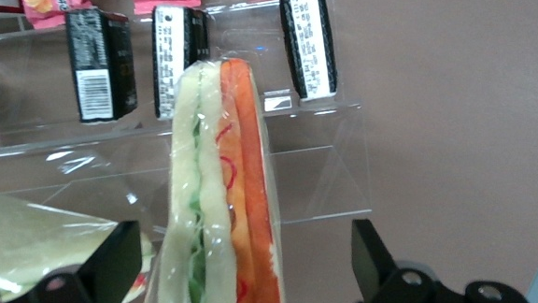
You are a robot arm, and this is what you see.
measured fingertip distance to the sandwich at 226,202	1.8 centimetres
